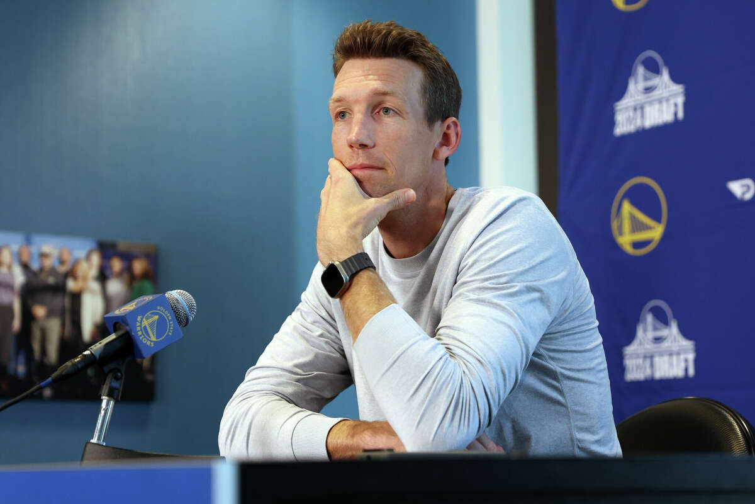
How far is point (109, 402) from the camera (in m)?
2.936
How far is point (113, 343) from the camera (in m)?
2.941
